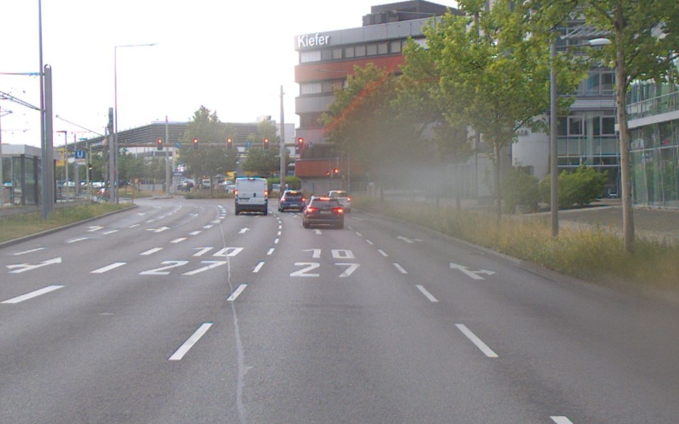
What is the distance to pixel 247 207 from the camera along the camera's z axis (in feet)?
209

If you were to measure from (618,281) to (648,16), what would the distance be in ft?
15.0

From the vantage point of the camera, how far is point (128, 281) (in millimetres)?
19562

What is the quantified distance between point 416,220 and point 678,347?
1624 inches

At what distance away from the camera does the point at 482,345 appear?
1137cm

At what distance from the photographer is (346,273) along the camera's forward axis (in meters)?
22.2

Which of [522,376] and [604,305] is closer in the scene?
[522,376]

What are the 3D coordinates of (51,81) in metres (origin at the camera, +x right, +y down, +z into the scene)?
(-14.11, -6.12, 50.83)

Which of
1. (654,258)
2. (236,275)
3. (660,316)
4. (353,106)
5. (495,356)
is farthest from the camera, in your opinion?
(353,106)

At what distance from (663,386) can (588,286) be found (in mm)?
10548

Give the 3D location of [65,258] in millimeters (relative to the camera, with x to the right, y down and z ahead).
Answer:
(-6924, 1113, 26159)

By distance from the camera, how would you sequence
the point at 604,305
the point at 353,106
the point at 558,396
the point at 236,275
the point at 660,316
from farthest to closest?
the point at 353,106 > the point at 236,275 > the point at 604,305 > the point at 660,316 > the point at 558,396

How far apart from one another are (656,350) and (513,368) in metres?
2.30

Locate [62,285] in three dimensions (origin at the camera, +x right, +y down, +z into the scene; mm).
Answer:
(-5002, 1266, 18717)

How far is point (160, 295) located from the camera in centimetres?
1706

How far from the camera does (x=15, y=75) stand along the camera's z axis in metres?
50.3

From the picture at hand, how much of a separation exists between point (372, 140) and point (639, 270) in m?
56.2

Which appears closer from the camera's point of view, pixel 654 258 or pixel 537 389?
pixel 537 389

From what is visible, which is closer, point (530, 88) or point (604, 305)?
point (604, 305)

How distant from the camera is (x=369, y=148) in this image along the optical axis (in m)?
71.9

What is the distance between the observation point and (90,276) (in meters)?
20.6

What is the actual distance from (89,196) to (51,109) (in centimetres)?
2165

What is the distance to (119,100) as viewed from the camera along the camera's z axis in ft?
247
